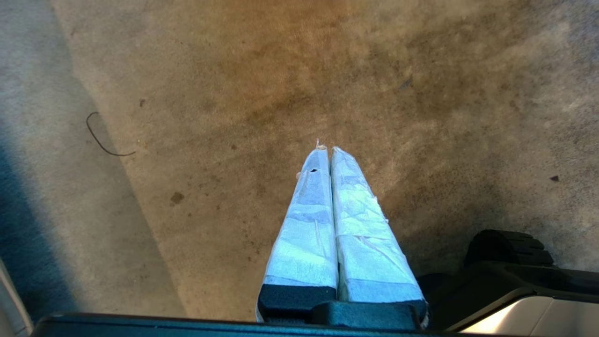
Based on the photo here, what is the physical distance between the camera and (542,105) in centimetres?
51.4

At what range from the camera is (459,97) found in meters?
0.514

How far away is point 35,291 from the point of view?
0.584m

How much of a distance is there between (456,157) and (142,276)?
61.8cm

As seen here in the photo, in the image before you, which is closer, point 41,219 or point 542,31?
point 542,31

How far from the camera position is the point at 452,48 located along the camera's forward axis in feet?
1.651

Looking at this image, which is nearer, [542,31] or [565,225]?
[542,31]

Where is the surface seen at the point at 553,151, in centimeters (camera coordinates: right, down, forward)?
(45.0, -3.9, 52.5)

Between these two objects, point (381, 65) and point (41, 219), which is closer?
point (381, 65)

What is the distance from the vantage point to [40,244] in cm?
57.0

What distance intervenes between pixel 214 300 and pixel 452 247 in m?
0.458

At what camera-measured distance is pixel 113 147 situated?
0.539 meters

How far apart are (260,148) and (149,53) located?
0.247m

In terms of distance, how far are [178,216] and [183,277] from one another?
118 millimetres

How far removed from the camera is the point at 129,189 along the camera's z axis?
0.549m

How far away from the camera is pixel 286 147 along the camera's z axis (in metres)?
0.533

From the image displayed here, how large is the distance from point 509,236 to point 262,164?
16.34 inches

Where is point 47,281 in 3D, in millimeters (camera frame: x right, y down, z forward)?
(-480, 207, 580)

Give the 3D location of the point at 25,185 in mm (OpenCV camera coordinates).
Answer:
(-498, 21, 554)

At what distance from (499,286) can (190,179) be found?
478mm

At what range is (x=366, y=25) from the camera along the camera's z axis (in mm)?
501
